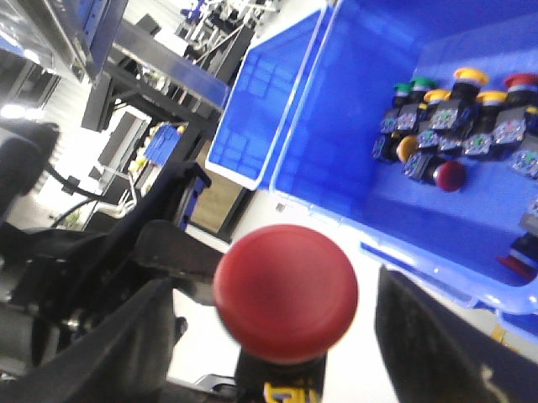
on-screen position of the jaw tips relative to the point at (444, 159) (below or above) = below
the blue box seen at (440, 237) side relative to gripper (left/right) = right
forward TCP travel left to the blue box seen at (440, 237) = 0.345 m
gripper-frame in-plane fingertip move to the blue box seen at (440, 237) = right: 0.206 m, down: 0.154 m
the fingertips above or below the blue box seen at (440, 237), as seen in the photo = below
